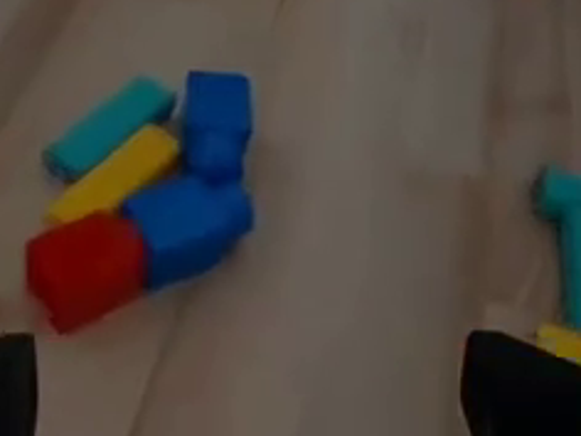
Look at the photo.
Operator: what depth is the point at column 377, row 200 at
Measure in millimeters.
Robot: 423
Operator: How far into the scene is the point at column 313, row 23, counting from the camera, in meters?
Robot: 0.503
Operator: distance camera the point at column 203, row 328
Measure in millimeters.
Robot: 350
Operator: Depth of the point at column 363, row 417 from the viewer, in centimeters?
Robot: 34.3
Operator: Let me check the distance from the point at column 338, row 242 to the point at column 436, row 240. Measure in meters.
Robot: 0.053
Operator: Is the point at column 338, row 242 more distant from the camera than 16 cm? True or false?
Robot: True
